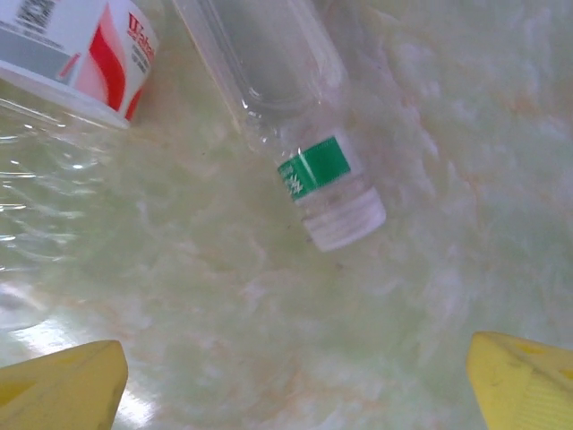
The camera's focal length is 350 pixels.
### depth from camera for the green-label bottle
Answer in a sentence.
It's roughly 16.0 cm from the lens.

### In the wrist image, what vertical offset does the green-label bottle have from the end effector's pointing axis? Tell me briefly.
Approximately 4.8 cm up.

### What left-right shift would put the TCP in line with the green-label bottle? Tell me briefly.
Maybe 0.2 cm left.

